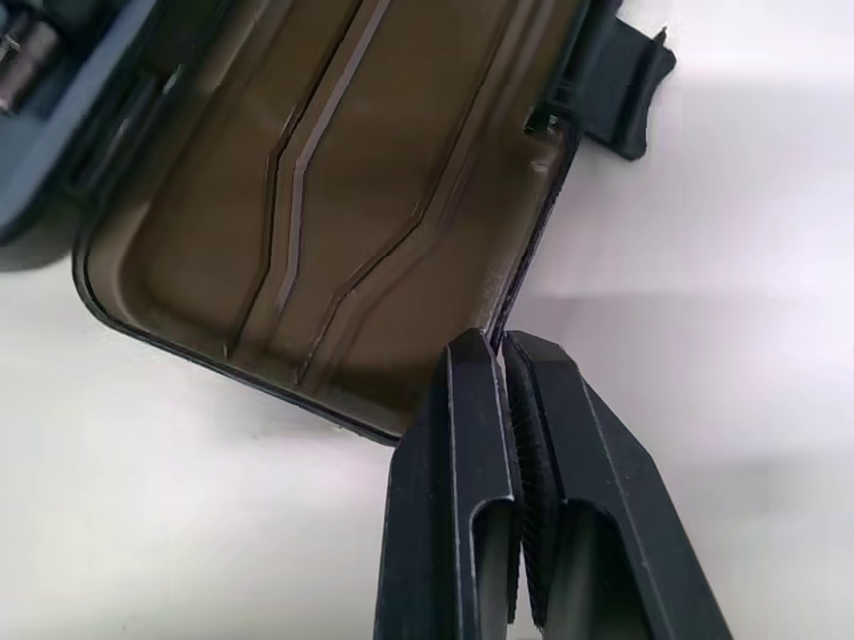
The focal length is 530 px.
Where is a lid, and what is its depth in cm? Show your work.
Location: (330, 207)
Opposite edges: (118, 70), (538, 236)
Span in pixels = sqrt((538 - 118)^2 + (236 - 70)^2) = 452 px
Physical span ≈ 9.1 cm
Distance = focal length * physical span / span in pixels = 530 * 9.1 / 452 = 10.7 cm
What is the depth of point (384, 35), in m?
0.114
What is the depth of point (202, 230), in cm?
10.5
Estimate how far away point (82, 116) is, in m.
0.100
